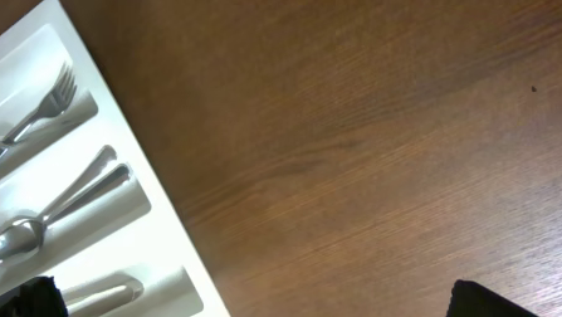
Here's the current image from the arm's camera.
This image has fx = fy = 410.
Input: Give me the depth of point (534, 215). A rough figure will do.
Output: roughly 36 cm
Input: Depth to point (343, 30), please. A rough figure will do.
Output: roughly 37 cm
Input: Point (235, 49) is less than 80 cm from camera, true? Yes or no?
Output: yes
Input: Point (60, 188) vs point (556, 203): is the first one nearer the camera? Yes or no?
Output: no
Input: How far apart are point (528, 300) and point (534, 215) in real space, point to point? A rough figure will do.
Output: roughly 7 cm
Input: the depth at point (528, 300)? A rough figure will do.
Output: roughly 37 cm
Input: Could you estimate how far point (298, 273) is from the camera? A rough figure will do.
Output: roughly 40 cm
